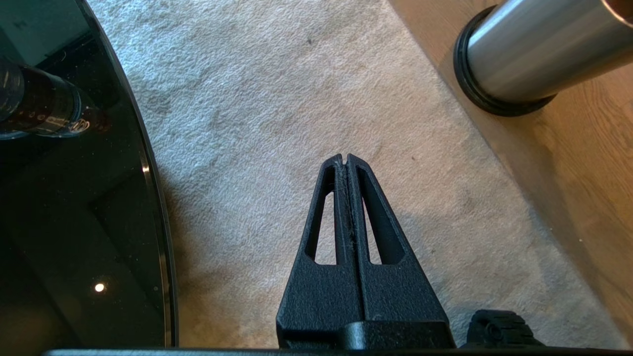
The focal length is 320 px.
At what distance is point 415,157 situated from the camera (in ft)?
2.15

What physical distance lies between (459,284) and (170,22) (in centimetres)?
79.1

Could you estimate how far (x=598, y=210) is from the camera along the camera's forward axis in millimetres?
660

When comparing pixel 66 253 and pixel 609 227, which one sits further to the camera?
pixel 609 227

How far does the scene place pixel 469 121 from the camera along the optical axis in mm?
659

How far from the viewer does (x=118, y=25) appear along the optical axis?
65.7 centimetres

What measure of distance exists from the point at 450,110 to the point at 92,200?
638 mm

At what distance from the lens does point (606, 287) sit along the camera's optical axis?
0.66 meters

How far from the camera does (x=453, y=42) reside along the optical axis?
26.32 inches

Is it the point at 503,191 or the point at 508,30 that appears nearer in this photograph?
the point at 508,30

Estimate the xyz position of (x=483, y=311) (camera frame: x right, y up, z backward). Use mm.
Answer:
(311, -234, -602)

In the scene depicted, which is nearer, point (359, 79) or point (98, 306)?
point (98, 306)

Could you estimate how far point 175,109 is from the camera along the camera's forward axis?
0.65m

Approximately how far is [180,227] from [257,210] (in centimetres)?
15.7

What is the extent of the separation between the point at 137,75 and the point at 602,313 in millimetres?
1057

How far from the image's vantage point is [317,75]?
2.151 feet

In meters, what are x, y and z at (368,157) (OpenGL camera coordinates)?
(0.100, 0.055, -0.634)
